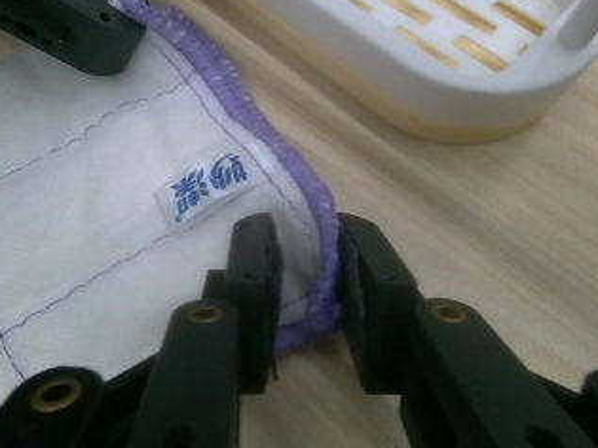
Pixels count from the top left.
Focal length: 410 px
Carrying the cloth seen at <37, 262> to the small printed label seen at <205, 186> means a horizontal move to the right in the frame.
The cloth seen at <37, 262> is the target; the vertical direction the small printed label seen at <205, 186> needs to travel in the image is down.
